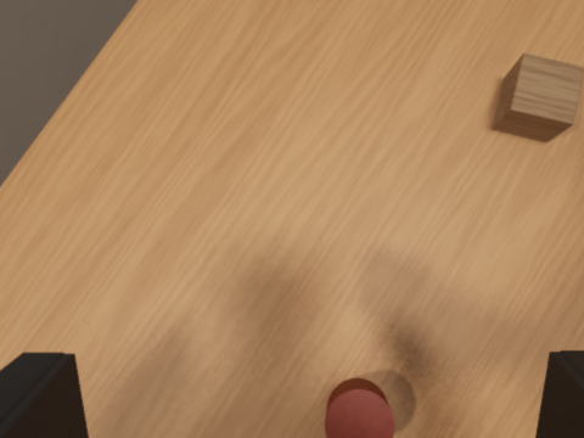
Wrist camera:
Give the depth of the block at column 538, row 97 relative to the camera. Answer in a sentence.
The camera is separated from the block at column 538, row 97 by 0.191 m.
The cap at column 358, row 411 is how far from the block at column 538, row 97? Answer in a sentence.
The real-world distance between the block at column 538, row 97 and the cap at column 358, row 411 is approximately 0.149 m.
Compare the point at column 323, row 275 with the cap at column 358, row 411: which one is closer to the camera? Answer in a sentence.
Comparing the point at column 323, row 275 with the cap at column 358, row 411, the nearer to the camera is the cap at column 358, row 411.
what is distance of the point at column 554, row 26 to the camera
Answer in a sentence.
The distance from the camera to the point at column 554, row 26 is 0.221 m.
